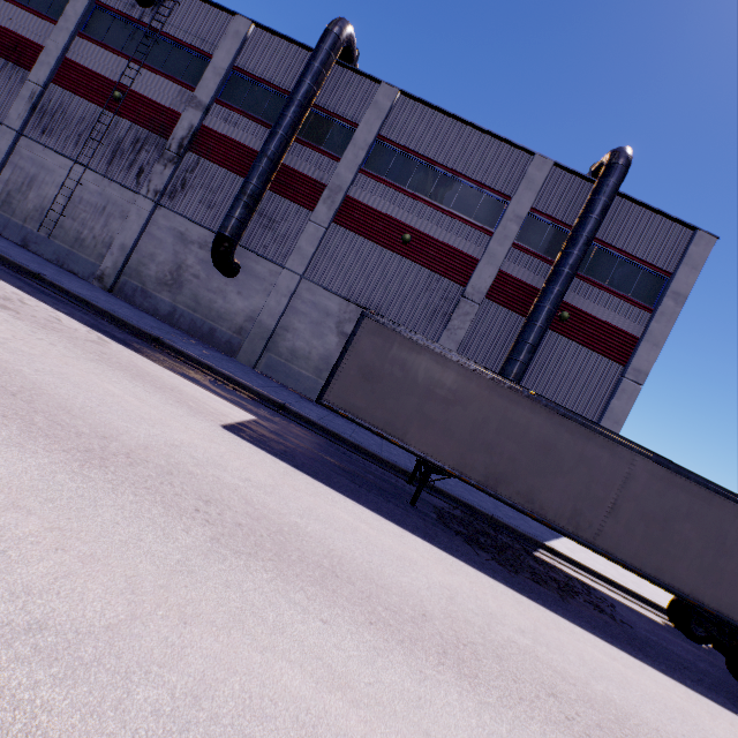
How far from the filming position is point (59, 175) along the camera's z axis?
18.3 meters

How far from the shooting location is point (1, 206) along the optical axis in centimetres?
1834

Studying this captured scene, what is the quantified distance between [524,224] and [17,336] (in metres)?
18.4

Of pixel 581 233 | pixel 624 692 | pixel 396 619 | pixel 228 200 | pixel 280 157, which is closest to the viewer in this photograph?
pixel 396 619

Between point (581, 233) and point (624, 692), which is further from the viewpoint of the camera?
point (581, 233)

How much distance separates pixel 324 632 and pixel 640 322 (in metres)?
18.9

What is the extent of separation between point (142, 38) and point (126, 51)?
119cm

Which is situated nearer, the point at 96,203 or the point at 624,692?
the point at 624,692

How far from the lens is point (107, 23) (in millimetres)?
18641

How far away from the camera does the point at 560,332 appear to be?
16875 millimetres

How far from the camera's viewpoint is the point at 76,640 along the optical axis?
2457mm

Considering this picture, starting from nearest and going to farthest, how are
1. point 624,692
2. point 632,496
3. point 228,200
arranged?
point 624,692 < point 632,496 < point 228,200

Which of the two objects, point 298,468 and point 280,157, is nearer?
point 298,468

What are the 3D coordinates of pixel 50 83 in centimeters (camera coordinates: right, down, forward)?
(-1597, -1430, 1848)

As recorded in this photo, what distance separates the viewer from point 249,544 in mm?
4434

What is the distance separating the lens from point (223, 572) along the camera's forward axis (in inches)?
148

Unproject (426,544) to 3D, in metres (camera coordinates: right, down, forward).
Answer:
(1.14, 3.51, 7.37)

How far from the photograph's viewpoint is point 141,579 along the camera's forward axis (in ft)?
10.4

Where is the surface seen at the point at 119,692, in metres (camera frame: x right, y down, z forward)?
(-1.55, 2.01, 2.29)

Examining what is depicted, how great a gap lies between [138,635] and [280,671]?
113cm

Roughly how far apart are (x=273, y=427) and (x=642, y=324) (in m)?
16.8

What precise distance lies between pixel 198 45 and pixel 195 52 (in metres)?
0.39

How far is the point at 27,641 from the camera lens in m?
2.31
